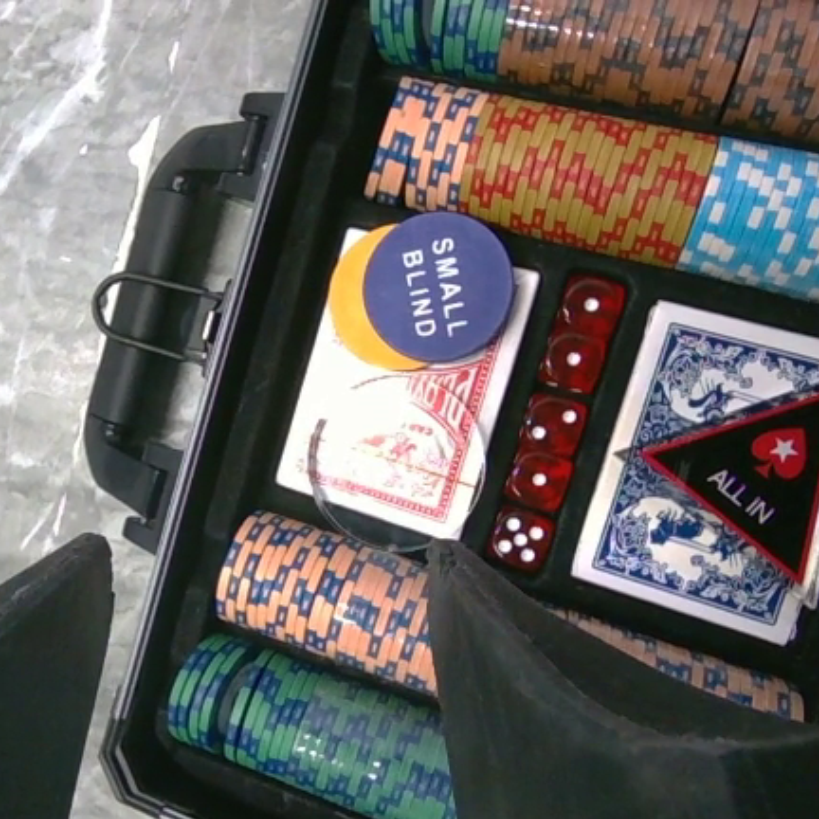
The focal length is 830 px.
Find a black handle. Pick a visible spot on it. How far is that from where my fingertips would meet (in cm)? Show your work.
Where the fingertips would meet: at (265, 554), depth ≈ 14.9 cm
Black handle: at (213, 160), depth ≈ 28.2 cm
Forward = object depth − fingertip depth = 28.2 − 14.9 = 13.3 cm
Right of the fingertips ≈ -2.3 cm
Down from the fingertips ≈ -11.9 cm
Distance = √(forward² + right² + down²) = √(13.3² + (-2.3)² + (-11.9)²) = 18.0 cm
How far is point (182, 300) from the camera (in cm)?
30.2
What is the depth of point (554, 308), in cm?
26.4
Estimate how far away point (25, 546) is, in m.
0.340
